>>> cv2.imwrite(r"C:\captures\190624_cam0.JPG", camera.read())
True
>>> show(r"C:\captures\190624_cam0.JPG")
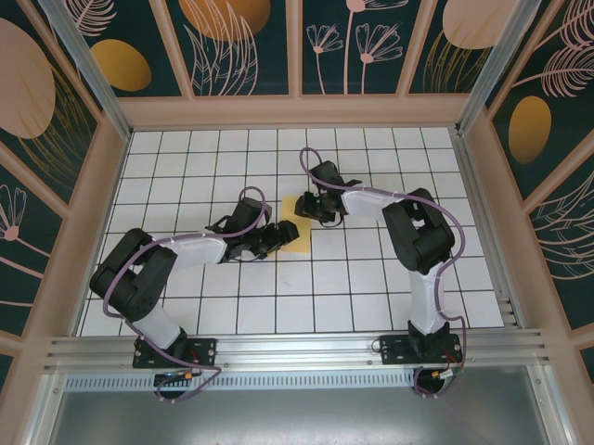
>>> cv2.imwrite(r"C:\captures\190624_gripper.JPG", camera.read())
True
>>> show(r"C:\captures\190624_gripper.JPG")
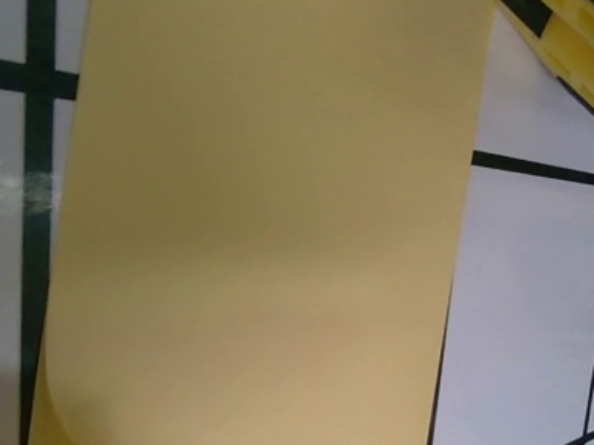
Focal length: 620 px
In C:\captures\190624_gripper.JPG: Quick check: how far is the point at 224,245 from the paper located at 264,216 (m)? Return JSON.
{"value_m": 0.010}
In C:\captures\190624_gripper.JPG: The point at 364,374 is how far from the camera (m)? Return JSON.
{"value_m": 0.141}
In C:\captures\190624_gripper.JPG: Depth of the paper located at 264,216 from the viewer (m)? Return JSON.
{"value_m": 0.119}
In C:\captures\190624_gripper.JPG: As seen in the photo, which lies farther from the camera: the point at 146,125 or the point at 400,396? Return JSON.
{"value": "point at 400,396"}
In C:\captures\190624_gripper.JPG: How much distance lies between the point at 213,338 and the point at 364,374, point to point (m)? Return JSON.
{"value_m": 0.043}
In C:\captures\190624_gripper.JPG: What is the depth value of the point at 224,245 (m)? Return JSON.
{"value_m": 0.115}
